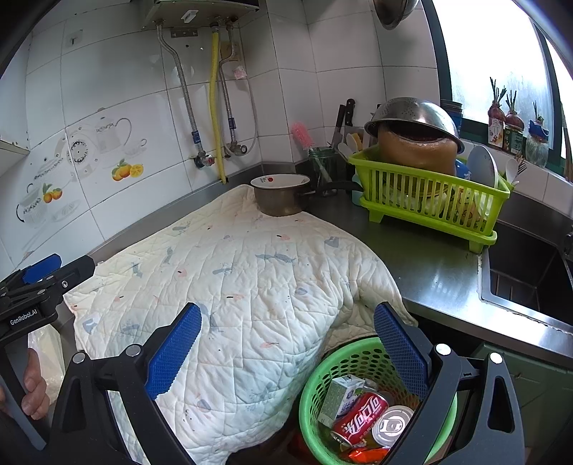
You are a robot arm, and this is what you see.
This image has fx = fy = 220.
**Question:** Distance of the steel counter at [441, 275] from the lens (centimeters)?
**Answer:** 37.6 centimeters.

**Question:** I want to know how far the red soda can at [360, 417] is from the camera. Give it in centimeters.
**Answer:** 28.0 centimeters.

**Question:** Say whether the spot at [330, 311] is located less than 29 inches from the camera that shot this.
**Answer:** Yes.

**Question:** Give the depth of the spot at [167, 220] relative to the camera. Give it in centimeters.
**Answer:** 60.6 centimeters.

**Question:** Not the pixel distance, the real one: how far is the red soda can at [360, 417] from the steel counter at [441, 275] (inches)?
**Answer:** 12.6 inches.

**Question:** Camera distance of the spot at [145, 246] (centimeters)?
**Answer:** 56.0 centimeters.

